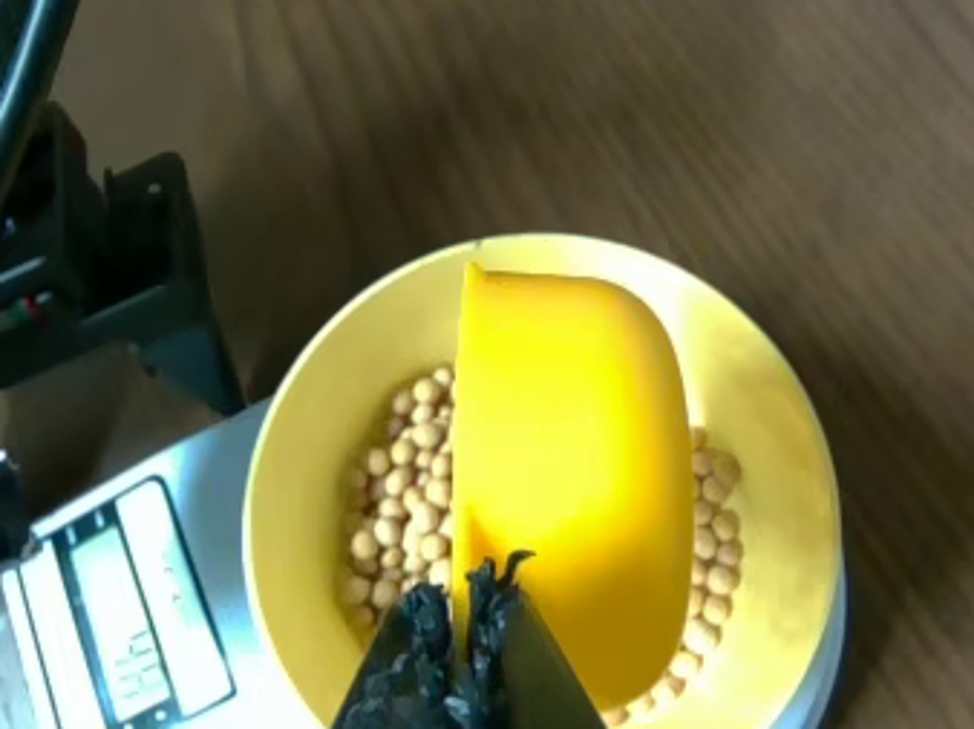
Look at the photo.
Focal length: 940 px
Query: Estimate the straight-line distance from the gripper tips to the scoop. Answer in inches. Answer in a sentence.
Result: From the end effector fingertips to the scoop it is 1.3 inches.
Query: How far should the end effector advance along its axis to be level with the bowl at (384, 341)? Answer in inches. Answer in a sentence.
Result: Projected onto the approach axis, the distance from the fingertips to the bowl comes to 5.1 inches.
Query: Measure the gap from the fingertips to the scale at (180, 727). Answer in inches. Answer in a sentence.
Result: The scale at (180, 727) lies roughly 7.2 inches from the fingertips.
Query: What's the lateral misalignment of the bowl relative to the jaws? Answer in inches. Answer in a sentence.
Result: The horizontal offset in the image from the tool tip to the bowl is 0.4 inches to the left.
